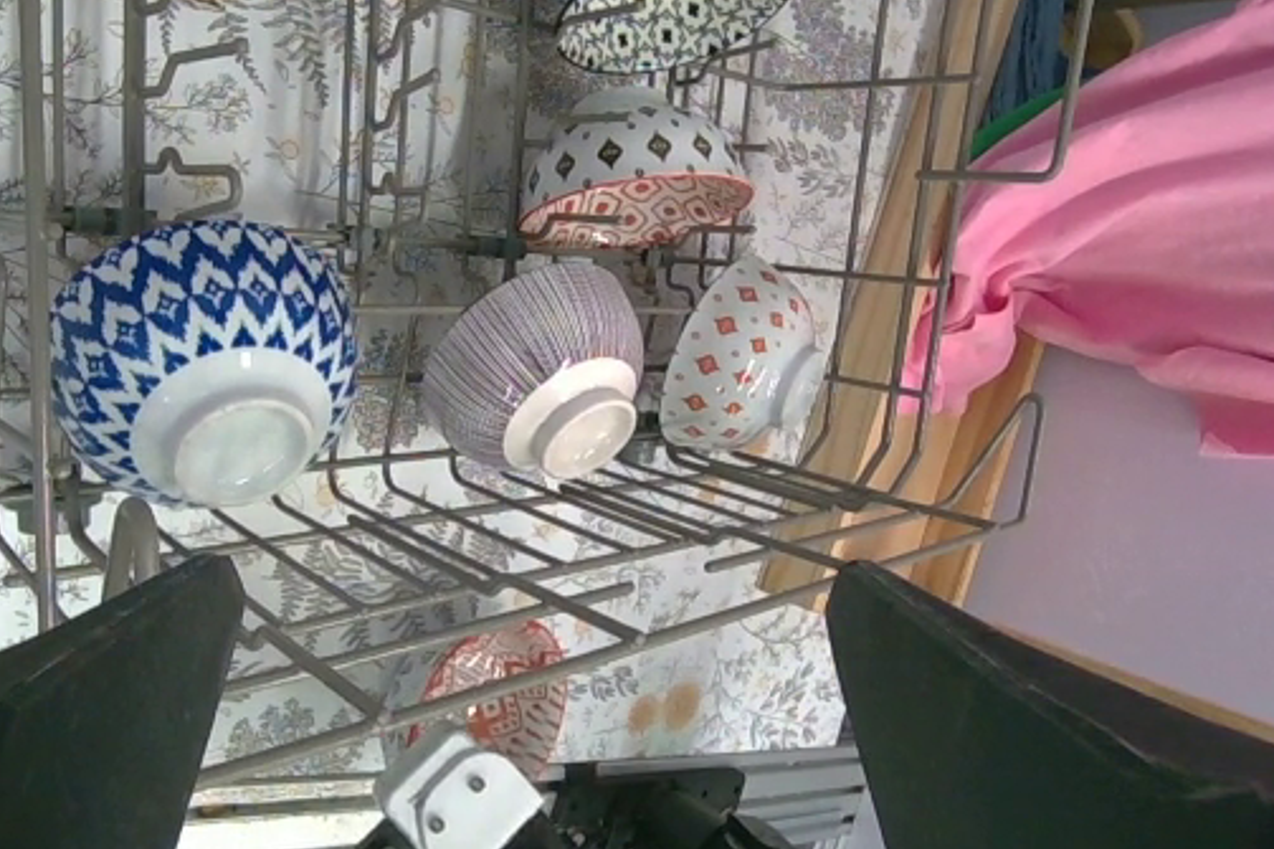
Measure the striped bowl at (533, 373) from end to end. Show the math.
True size ≈ 9.6 cm
Edges: (426, 371), (639, 371)
Size in the image = 639 − 426 = 213 px
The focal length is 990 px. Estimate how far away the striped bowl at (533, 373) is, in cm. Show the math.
Distance from the camera = focal length × true size ÷ size in the image = 990 × 9.6 ÷ 213 = 44.6 cm
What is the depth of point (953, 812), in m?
0.105
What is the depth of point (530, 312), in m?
0.420
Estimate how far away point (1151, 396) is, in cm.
81.3
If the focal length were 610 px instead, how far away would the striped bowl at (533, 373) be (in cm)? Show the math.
Distance from the camera = focal length × true size ÷ size in the image = 610 × 9.6 ÷ 213 = 27.5 cm
